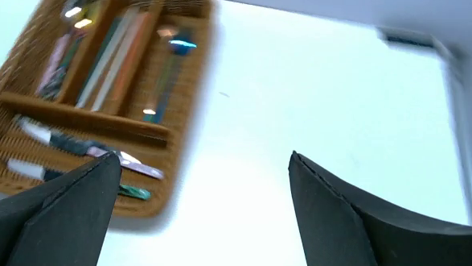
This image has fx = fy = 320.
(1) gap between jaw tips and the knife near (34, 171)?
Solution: Something like 41.3 centimeters.
